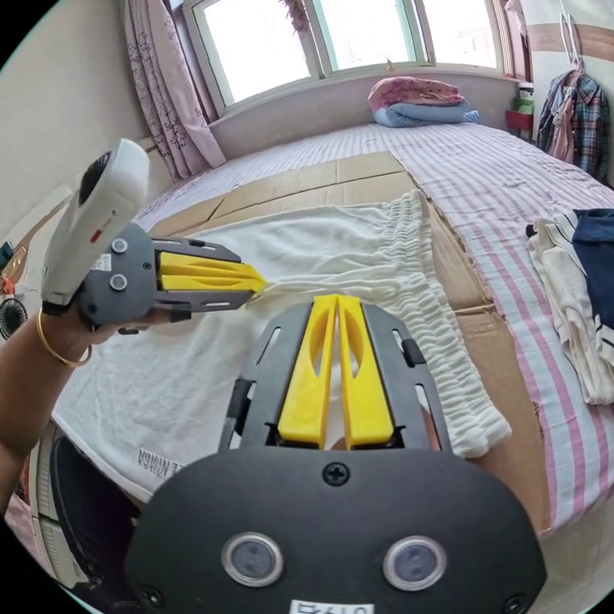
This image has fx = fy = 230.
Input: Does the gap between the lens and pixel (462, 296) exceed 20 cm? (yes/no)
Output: yes
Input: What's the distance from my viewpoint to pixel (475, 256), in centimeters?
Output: 32.1
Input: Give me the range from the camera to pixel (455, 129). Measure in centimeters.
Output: 94.7
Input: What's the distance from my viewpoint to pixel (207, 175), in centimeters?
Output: 177.2
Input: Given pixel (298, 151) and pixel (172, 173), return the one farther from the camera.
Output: pixel (172, 173)
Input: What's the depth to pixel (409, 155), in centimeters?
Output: 76.4
